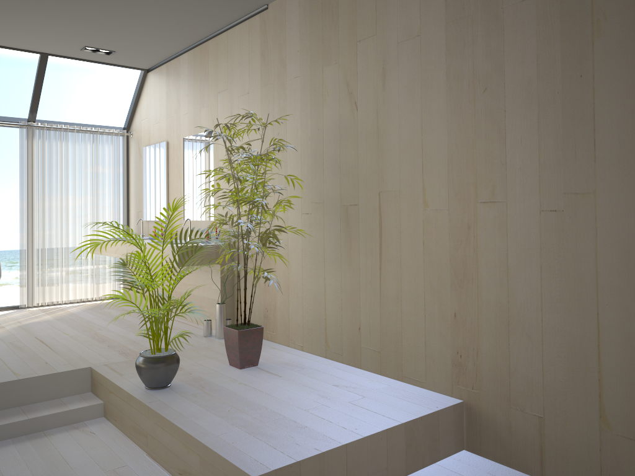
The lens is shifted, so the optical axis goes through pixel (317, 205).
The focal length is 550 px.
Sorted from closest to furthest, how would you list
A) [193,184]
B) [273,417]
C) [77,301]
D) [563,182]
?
[563,182]
[273,417]
[193,184]
[77,301]

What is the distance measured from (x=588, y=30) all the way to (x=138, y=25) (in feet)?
12.7

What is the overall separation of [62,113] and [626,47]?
1598 cm

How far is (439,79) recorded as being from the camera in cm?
313

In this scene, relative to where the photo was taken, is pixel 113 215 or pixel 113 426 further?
pixel 113 215

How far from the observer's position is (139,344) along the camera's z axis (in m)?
4.39

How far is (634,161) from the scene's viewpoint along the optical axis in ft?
7.65

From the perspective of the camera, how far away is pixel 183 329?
16.3 feet

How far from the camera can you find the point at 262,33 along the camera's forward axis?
457 centimetres

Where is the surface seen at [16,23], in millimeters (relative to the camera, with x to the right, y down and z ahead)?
(-2671, -1614, 4871)

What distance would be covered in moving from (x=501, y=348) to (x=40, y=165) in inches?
216

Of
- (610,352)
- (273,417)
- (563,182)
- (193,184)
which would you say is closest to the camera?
(610,352)

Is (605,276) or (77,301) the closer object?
(605,276)

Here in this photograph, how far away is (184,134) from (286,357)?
280cm

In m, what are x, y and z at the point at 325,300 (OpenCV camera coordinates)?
(0.06, 0.68, 3.92)

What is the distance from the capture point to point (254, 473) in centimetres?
218

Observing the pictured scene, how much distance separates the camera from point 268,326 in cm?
448

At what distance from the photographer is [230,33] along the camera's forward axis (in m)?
4.98

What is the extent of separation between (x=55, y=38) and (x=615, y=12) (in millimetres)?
4854

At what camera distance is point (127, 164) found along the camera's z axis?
694cm

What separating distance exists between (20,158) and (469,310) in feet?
17.4

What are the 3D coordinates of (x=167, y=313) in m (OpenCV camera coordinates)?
(-0.91, 0.66, 3.33)

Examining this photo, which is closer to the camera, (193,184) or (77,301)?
(193,184)
